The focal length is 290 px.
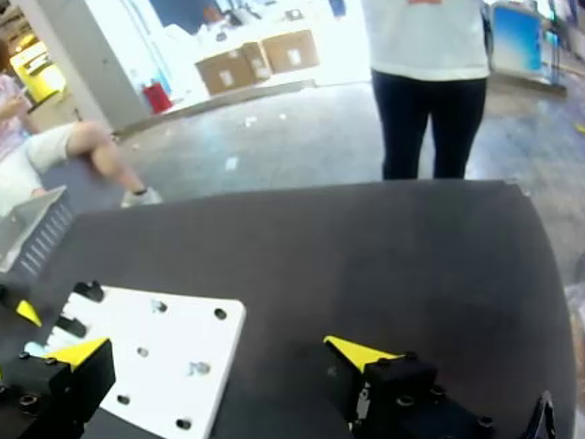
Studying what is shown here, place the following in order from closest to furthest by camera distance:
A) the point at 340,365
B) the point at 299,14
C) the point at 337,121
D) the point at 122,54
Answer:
the point at 340,365
the point at 337,121
the point at 122,54
the point at 299,14

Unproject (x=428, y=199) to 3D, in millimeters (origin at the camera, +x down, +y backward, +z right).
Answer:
(-27, -336, 175)

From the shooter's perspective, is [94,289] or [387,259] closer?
[387,259]

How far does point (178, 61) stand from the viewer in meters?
3.035

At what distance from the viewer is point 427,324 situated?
9.19 inches

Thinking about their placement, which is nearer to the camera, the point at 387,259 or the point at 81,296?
the point at 387,259

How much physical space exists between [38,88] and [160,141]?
229.5 cm

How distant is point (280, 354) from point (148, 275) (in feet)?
0.722

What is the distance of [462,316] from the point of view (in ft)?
0.749

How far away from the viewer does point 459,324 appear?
22.4cm

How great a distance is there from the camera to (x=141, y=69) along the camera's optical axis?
8.692 ft

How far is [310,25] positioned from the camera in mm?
2721

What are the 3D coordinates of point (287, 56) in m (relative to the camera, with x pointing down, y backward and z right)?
(-1.754, -2.743, 0.036)

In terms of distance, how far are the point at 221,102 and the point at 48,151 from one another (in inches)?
89.28

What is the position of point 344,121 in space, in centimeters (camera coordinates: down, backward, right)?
(-72.1, -202.2, 40.7)

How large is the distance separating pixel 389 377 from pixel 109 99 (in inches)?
140.25

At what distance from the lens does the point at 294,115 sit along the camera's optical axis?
226.6 centimetres

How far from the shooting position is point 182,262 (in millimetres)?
356

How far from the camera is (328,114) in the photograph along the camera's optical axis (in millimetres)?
2151

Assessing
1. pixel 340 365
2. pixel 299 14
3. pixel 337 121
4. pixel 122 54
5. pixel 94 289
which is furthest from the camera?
pixel 299 14

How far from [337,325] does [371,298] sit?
43mm

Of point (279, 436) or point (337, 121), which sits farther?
point (337, 121)

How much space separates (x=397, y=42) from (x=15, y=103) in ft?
4.562
